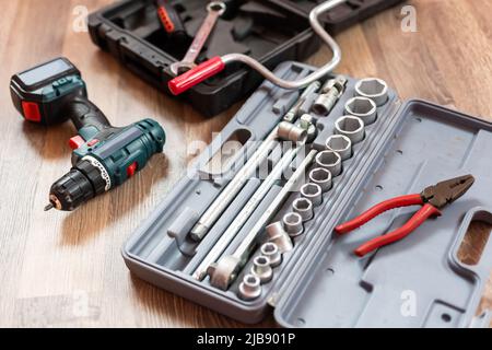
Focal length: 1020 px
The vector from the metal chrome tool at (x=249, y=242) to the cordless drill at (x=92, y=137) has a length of one foot.
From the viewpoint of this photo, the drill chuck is four feet away.
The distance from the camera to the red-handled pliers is four feet.
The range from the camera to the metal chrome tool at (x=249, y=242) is four feet.
